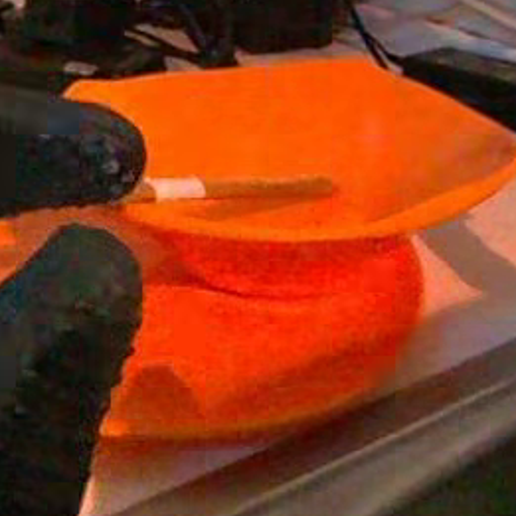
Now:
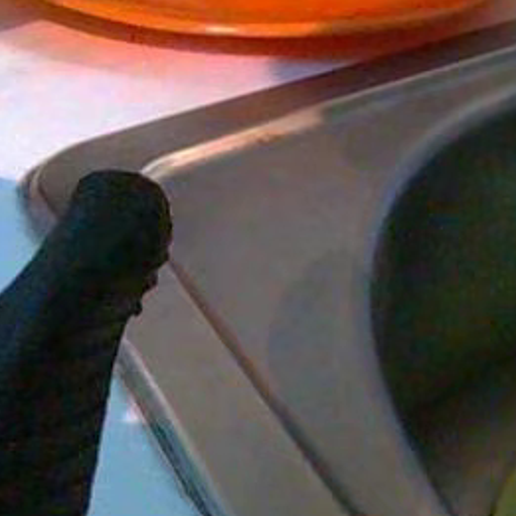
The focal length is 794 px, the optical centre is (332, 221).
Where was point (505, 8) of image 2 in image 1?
[410, 366]
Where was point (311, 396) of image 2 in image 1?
out of view
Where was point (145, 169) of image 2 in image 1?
out of view
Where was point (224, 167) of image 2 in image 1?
out of view
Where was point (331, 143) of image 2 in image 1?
out of view
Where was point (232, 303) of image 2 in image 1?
out of view
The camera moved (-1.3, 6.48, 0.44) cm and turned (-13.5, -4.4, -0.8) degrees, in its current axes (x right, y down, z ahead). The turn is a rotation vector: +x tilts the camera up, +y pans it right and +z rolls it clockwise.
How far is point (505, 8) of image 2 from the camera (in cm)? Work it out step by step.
Same point in image 1: (410, 366)
Lens distortion: small
Without the rotation = (410, 366) rotated by (13.5, 4.4, 0.8) degrees = (470, 179)
Parallax in y = 179 - 8 = 171 px
Pixels from centre = 179 - 221 = -42 px
Depth = (focal length * move down - pixels from centre * move ahead) / parallax = (794 * 6.48 - (-42) * 0.44) / 171 = (5145.12 - (-18.48)) / 171 = 5163.6 / 171 = 30.2 cm
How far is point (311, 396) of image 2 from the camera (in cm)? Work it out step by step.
Same point in image 1: out of view, so can't triangulate
Depth by eye ~ 16.1 cm
